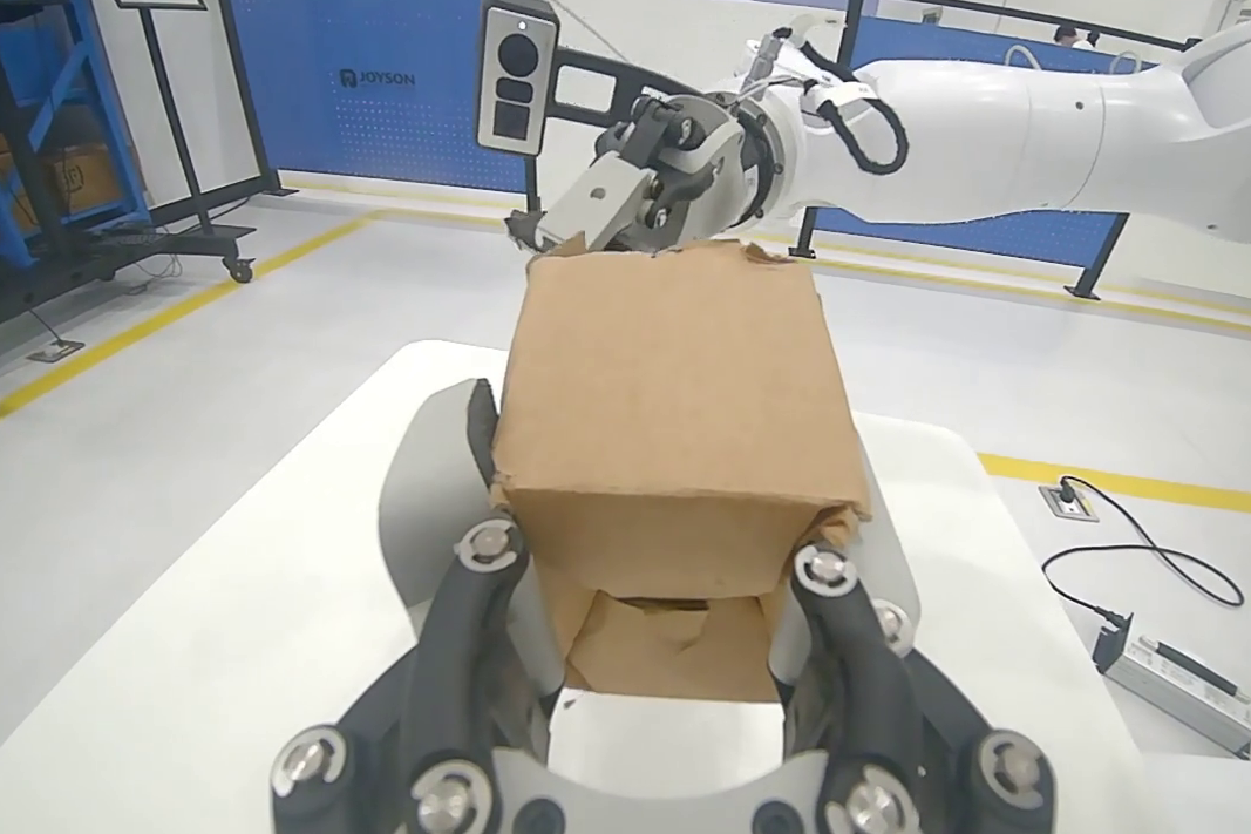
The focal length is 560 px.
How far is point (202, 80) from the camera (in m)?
2.448
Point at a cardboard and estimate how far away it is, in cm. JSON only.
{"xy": [674, 438], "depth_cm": 10.1}
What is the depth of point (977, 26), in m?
2.250
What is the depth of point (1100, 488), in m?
1.527
